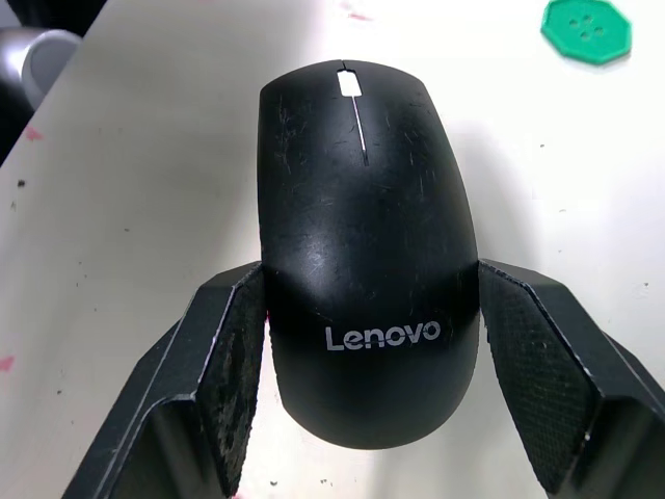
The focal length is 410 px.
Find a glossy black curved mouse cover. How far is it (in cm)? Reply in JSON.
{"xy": [368, 241], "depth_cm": 9.5}
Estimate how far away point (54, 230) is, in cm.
16.6
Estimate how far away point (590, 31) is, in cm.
20.7
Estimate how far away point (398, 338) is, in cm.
9.0
